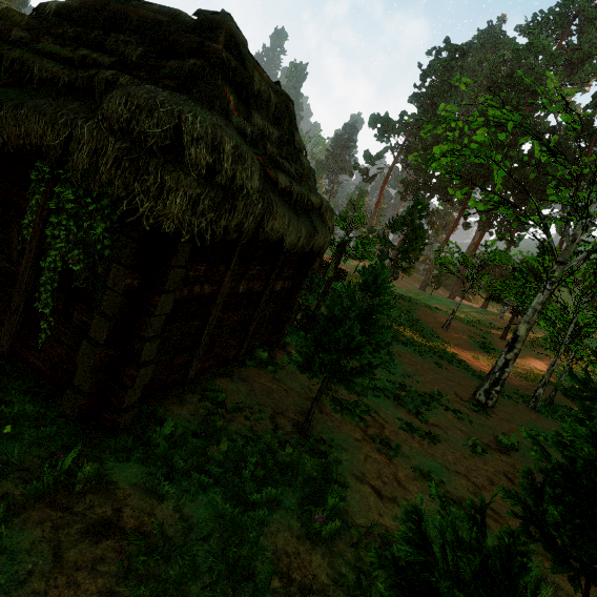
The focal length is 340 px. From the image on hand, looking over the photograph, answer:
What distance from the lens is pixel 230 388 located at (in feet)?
24.5

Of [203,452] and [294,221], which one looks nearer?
[203,452]

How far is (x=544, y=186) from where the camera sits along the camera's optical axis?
37.7m

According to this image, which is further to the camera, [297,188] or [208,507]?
[297,188]

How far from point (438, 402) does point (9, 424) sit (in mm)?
11444

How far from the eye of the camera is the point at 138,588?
338cm

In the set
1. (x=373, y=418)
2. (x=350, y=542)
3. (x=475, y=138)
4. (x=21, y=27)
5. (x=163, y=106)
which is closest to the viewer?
(x=163, y=106)

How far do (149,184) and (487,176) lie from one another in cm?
4555

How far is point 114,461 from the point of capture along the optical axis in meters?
4.64

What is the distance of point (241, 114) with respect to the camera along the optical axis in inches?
214

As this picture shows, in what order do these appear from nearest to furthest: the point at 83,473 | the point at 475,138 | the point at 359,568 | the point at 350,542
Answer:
the point at 83,473 < the point at 359,568 < the point at 350,542 < the point at 475,138

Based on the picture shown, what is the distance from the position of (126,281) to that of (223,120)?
250cm

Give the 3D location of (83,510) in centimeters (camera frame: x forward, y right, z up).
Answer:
(392, -237, -233)

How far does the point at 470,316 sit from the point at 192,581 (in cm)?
3775

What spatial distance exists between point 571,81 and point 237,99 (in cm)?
7558

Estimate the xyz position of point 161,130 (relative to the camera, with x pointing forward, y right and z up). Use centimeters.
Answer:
(388, -159, 196)

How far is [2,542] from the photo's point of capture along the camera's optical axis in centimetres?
323

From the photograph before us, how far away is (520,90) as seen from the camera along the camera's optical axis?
40.0 metres

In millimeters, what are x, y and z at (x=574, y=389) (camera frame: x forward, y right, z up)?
(8906, 7414, -2420)

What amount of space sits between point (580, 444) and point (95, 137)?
198 inches

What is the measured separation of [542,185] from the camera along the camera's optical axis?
37.1 meters

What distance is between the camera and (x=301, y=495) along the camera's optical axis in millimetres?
5053

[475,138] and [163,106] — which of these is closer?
[163,106]
